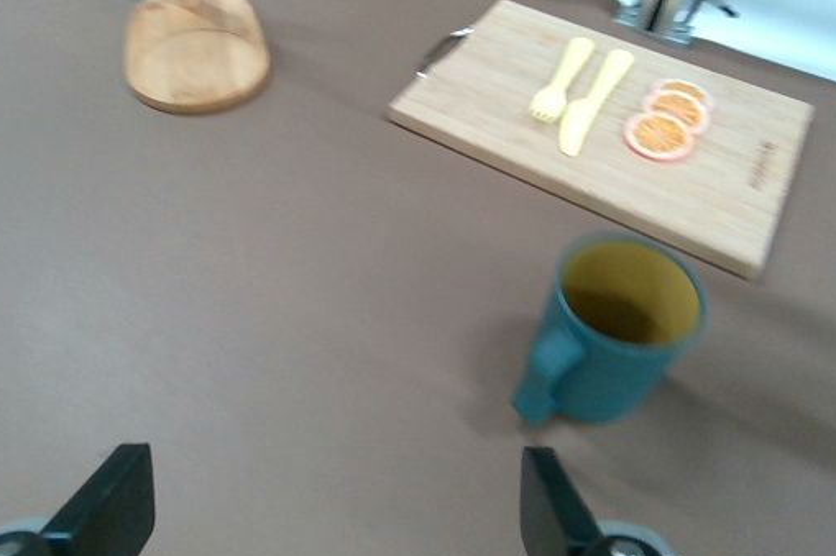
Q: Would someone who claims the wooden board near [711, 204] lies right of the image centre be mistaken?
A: No.
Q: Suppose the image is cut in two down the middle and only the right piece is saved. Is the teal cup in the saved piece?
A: Yes.
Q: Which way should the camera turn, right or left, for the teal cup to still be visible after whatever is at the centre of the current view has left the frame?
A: Right.
